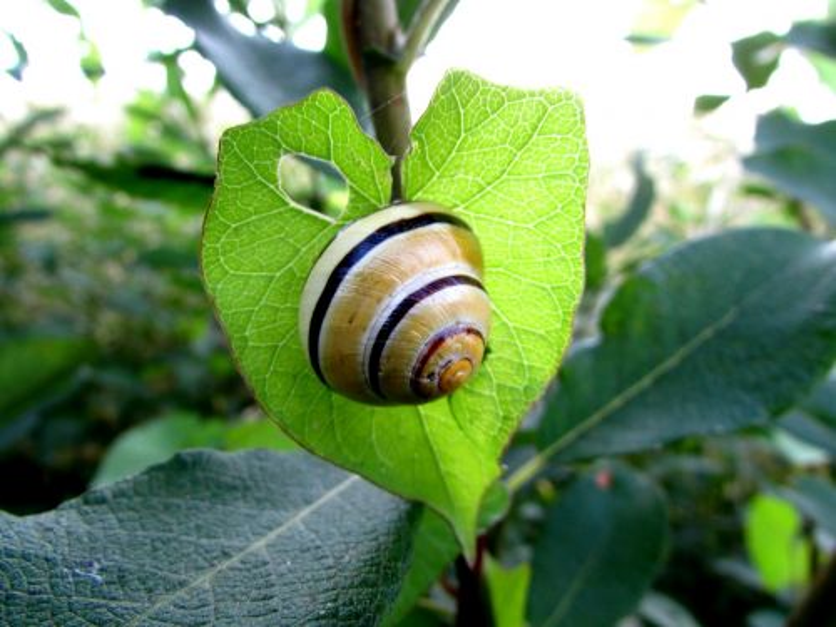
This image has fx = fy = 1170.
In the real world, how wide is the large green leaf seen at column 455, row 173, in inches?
Approximately 1.4 in.
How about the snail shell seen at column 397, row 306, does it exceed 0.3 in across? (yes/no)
Yes.
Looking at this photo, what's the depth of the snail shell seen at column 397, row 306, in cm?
It's roughly 11.2 cm from the lens.
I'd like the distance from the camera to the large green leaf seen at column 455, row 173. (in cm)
Maybe 11.3 cm.
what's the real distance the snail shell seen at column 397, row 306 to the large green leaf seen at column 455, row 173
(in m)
My estimate is 0.014 m.
